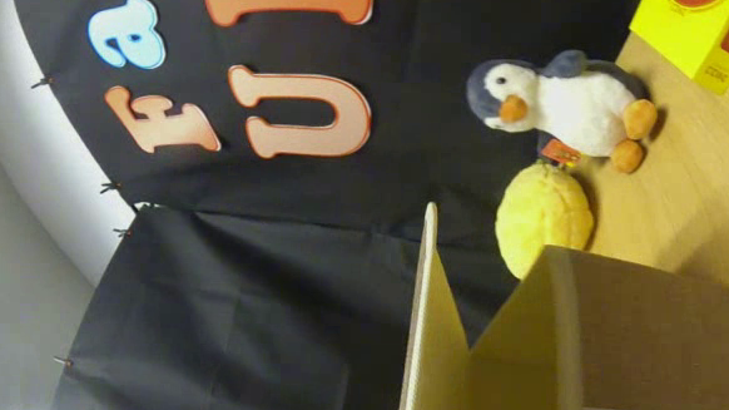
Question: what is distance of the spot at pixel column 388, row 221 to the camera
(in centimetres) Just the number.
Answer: 110.1

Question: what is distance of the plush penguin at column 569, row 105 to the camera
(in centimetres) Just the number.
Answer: 41.1

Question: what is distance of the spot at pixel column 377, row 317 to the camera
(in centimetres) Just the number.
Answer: 100.4

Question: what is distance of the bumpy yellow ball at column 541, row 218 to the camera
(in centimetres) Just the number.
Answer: 47.5

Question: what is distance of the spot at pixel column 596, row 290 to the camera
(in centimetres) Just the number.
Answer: 19.4

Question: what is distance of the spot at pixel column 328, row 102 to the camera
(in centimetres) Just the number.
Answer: 82.9

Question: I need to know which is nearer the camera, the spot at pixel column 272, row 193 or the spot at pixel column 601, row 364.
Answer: spot at pixel column 601, row 364

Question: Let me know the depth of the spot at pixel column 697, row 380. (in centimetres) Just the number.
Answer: 14.9

